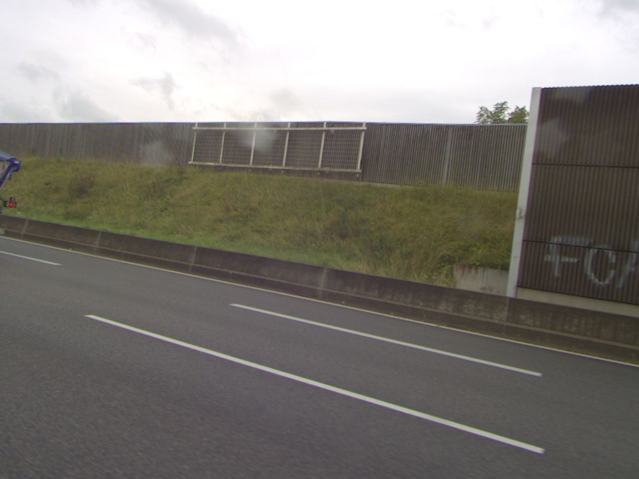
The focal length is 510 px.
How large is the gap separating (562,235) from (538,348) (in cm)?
379

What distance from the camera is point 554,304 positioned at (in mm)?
13747

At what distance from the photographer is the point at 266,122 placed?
2667cm

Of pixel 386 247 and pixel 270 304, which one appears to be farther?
pixel 386 247

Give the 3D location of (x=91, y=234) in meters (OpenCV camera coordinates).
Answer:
(-9.19, -0.20, 19.72)

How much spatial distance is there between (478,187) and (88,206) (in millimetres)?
18982

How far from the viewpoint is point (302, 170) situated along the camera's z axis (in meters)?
25.5

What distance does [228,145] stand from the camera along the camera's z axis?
27690mm

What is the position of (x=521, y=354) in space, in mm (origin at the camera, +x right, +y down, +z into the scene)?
(3828, 2102, 10009)

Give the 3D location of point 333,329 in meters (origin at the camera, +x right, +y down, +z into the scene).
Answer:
(0.25, 1.59, 9.40)

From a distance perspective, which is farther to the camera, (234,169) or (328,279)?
(234,169)

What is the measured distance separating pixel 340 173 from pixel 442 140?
4915mm

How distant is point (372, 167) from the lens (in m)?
23.9

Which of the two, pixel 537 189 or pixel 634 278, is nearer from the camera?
pixel 634 278

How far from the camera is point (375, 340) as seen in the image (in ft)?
29.5

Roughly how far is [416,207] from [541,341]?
8.28m

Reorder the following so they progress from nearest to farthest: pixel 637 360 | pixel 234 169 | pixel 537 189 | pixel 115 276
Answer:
pixel 637 360
pixel 115 276
pixel 537 189
pixel 234 169

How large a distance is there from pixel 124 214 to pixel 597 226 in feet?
64.4

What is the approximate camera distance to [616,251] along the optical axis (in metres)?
13.2

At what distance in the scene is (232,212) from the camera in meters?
22.0

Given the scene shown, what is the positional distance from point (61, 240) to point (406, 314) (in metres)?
14.9

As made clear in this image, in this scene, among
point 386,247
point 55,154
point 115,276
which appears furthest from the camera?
point 55,154

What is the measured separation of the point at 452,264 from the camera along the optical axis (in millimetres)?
17014
